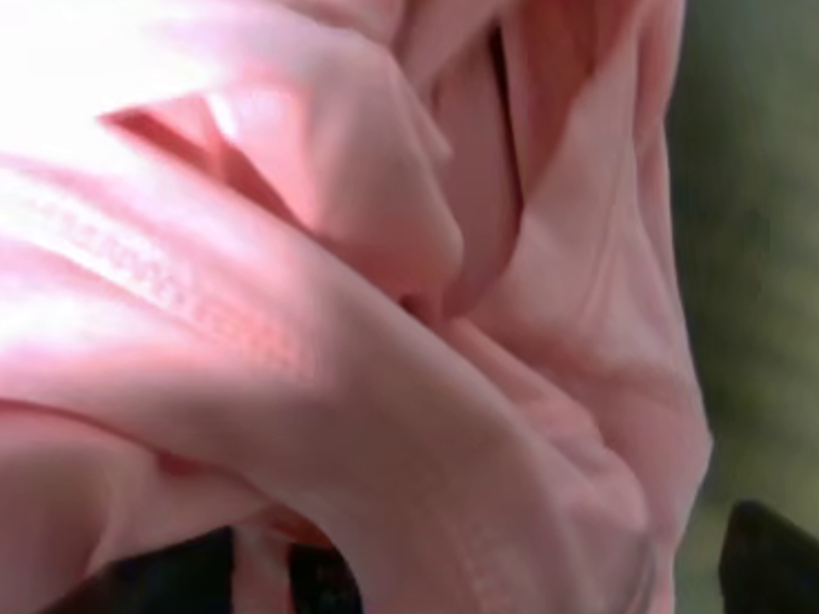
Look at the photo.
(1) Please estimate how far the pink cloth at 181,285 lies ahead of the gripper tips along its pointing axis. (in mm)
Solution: 8mm
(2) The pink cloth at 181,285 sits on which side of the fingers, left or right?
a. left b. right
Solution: a. left
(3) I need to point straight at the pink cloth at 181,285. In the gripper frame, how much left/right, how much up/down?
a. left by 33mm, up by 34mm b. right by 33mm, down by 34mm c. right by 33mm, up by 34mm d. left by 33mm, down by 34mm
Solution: a. left by 33mm, up by 34mm
